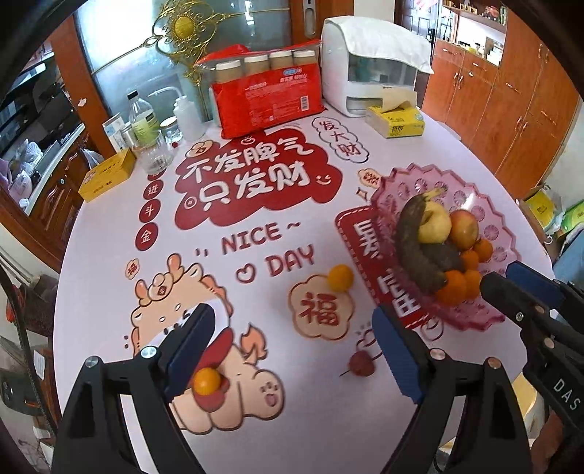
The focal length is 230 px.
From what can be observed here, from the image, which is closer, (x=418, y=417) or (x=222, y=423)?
(x=418, y=417)

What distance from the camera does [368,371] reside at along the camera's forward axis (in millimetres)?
227

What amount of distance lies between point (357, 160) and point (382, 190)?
0.17 meters

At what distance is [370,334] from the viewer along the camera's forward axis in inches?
10.08

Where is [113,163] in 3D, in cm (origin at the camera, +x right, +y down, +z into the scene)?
(-48.5, -22.9, 43.9)

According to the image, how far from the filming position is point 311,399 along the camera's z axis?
0.720 feet

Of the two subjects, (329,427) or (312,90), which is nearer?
(329,427)

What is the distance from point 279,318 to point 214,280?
0.360 feet

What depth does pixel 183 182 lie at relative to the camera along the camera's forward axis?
424 mm

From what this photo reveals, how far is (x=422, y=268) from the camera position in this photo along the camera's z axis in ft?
0.75

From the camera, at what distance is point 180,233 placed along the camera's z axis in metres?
0.35

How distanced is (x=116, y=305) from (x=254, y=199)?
1.016 ft

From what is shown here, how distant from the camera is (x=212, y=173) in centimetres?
43.2

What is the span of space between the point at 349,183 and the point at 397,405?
0.37m

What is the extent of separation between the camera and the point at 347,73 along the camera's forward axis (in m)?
0.41

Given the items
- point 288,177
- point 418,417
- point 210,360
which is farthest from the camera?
point 288,177

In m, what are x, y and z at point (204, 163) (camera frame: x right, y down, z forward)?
(-0.193, -0.189, 0.453)

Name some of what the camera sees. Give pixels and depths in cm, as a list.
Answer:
- bench [110, 263]: 33.1 cm
- small red fruit [361, 363]: 23.1 cm
